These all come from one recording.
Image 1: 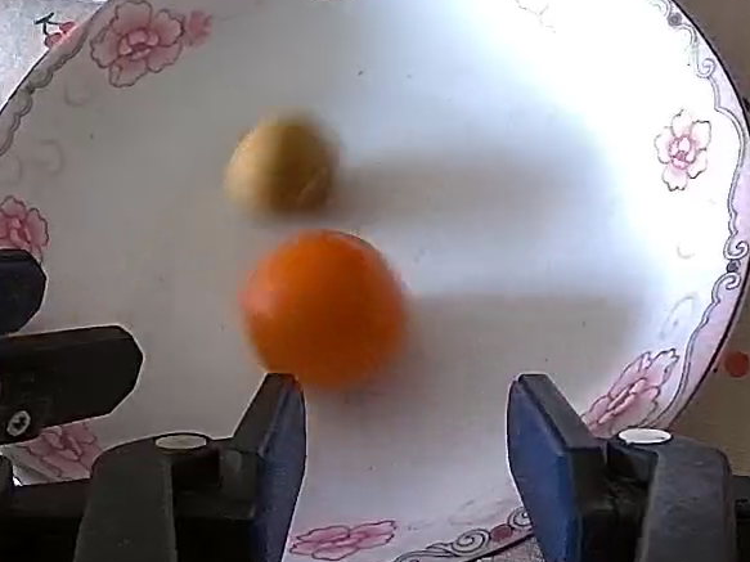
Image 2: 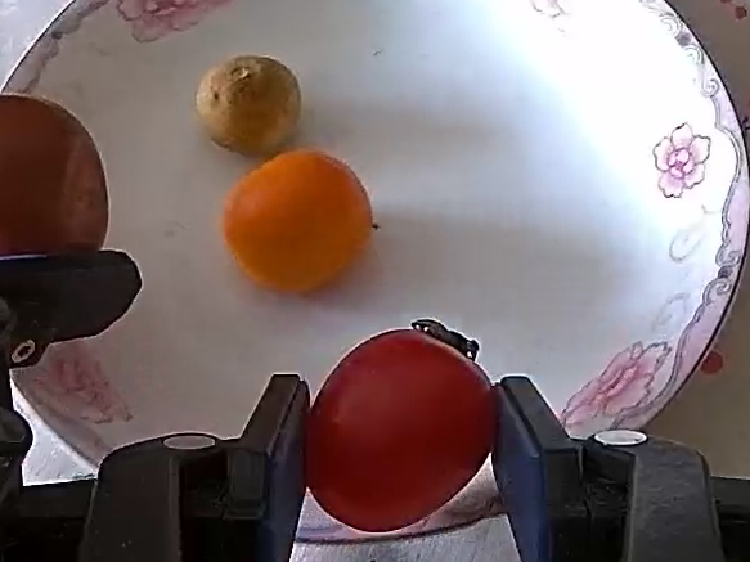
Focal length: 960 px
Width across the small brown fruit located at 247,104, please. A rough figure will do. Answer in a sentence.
A gripper closing on the small brown fruit located at 247,104 needs an opening of about 0.03 m.
